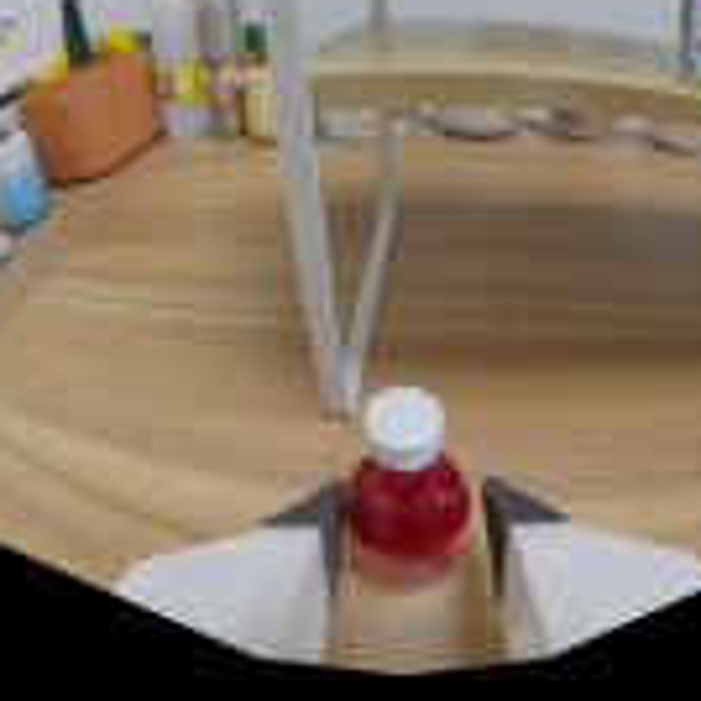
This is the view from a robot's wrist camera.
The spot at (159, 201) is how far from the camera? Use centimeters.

43.3

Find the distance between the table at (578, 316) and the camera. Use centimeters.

25.6

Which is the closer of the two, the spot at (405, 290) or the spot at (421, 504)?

spot at (421, 504)

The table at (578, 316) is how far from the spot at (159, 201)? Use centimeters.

40.7

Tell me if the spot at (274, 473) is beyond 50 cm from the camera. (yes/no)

no

